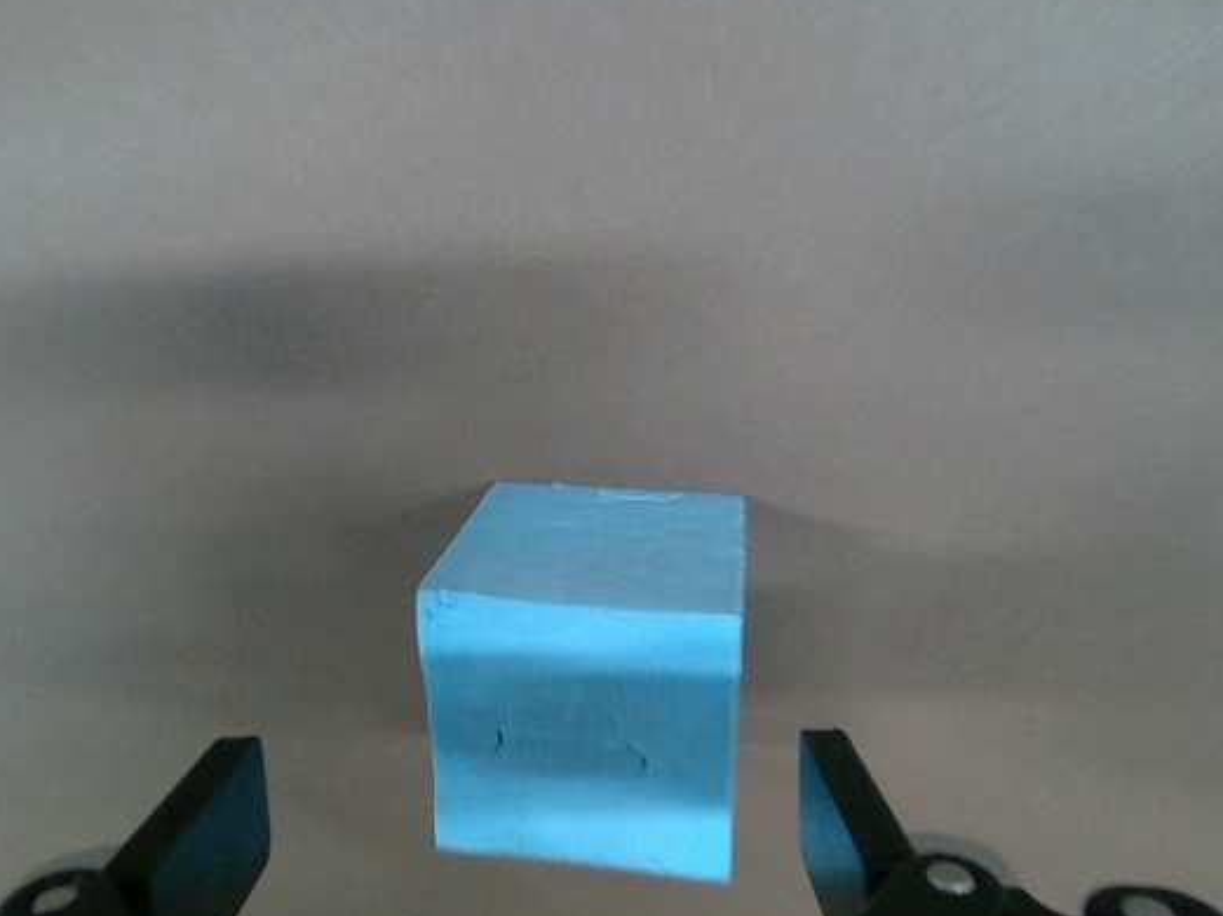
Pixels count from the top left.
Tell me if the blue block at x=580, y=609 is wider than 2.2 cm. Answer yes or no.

yes

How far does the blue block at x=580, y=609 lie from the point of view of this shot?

153 mm

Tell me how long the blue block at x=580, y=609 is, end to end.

79 mm

